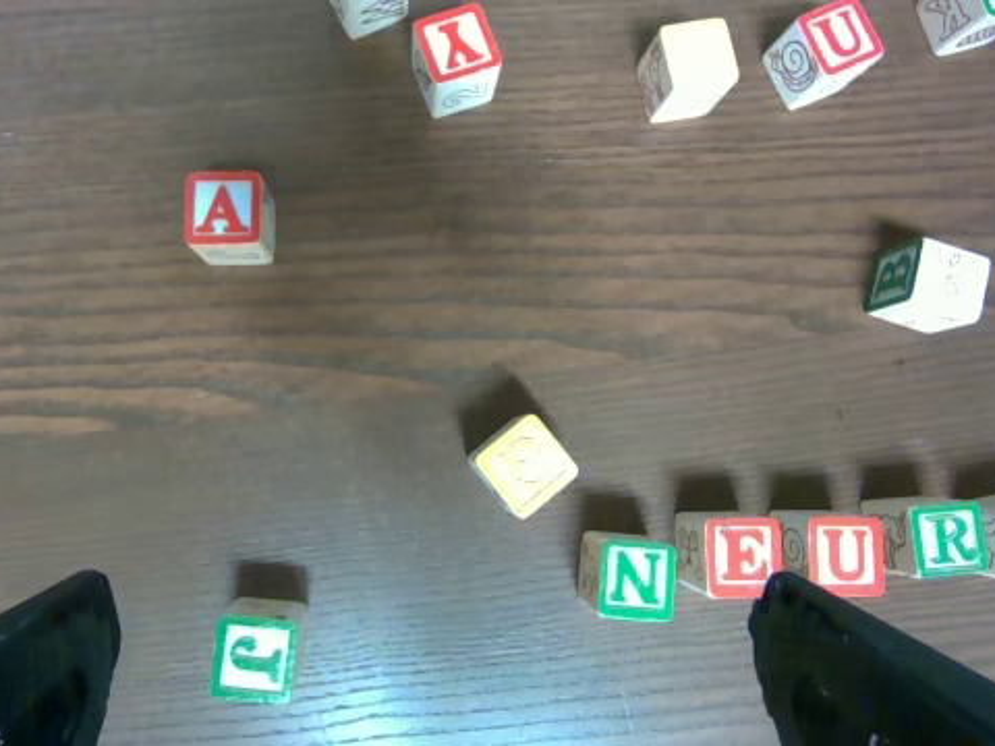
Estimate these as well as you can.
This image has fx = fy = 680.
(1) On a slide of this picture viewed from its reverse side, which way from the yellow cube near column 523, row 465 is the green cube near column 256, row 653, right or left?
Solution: right
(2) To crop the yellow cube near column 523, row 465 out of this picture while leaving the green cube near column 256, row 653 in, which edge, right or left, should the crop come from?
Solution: right
